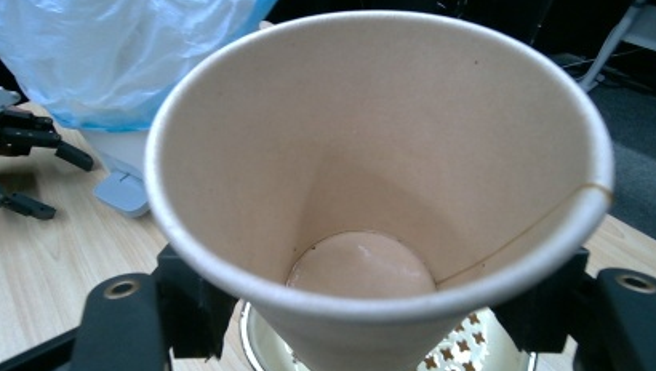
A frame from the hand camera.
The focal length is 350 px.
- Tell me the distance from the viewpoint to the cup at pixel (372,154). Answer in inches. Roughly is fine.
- Roughly 5 inches from the viewpoint.
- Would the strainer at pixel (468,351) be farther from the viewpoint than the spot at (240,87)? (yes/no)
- Yes
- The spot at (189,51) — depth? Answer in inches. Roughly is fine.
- Roughly 10 inches from the viewpoint.
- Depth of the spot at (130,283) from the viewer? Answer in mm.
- 65 millimeters, roughly.
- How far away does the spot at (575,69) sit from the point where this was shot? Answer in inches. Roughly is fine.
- Roughly 65 inches from the viewpoint.
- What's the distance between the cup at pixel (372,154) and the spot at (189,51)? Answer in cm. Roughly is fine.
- It's about 19 centimeters.
